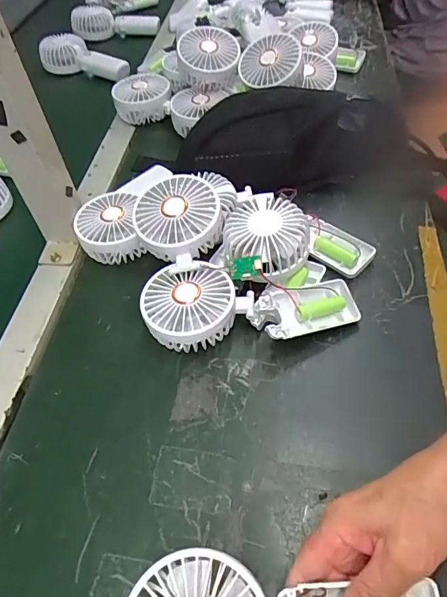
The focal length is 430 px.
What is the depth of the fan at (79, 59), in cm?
79.1
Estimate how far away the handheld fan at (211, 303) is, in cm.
41.1
